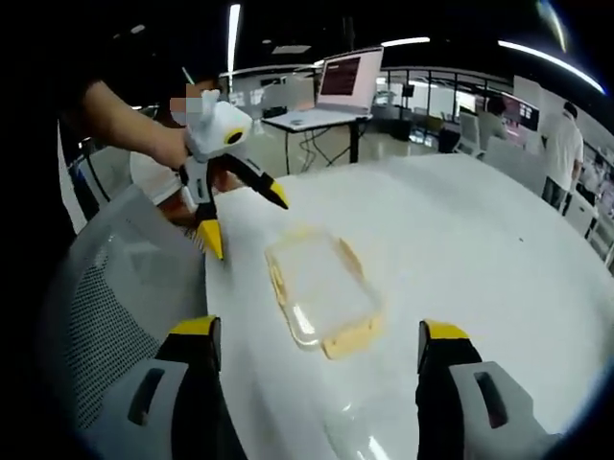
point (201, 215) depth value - 8.3 inches.
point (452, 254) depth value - 10.9 inches.
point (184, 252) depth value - 10.9 inches.
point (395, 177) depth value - 20.3 inches.
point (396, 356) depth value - 6.7 inches.
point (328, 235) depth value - 13.0 inches.
